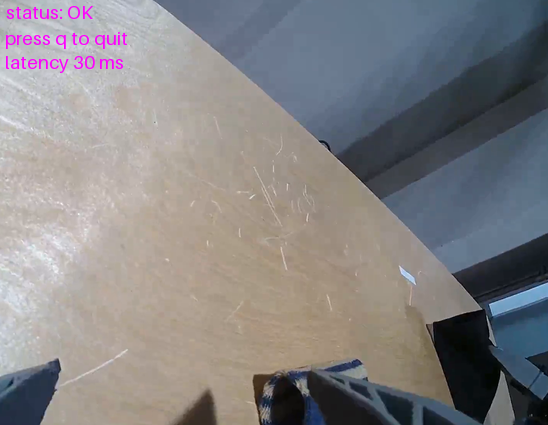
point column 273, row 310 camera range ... 21.4cm
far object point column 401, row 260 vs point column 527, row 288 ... point column 527, row 288
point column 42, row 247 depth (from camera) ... 11.9cm
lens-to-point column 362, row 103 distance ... 210.1cm
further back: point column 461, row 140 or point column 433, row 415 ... point column 461, row 140
